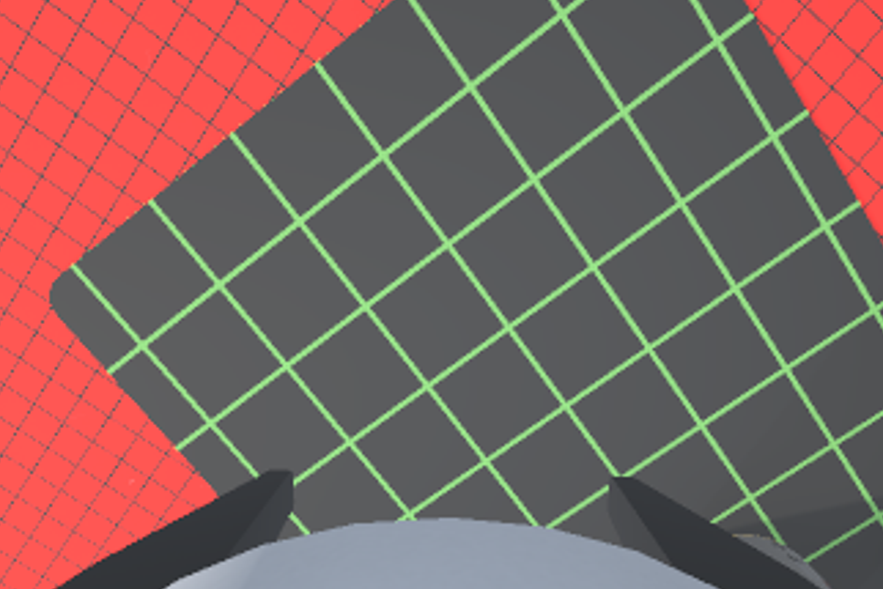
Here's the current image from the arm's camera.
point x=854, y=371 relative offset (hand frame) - 15 cm right / 0 cm up / 10 cm forward.
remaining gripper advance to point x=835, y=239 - 10 cm.
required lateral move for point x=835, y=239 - Right.
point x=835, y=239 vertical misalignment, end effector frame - 5 cm up.
